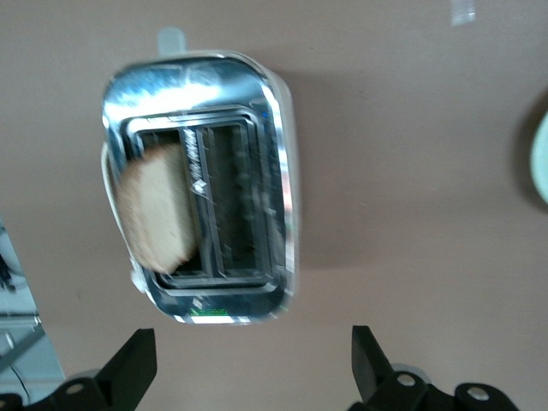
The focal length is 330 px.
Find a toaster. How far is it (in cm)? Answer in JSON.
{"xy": [257, 102], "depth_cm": 25.9}
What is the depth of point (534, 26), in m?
0.382
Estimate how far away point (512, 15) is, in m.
0.380
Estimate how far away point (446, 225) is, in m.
0.468
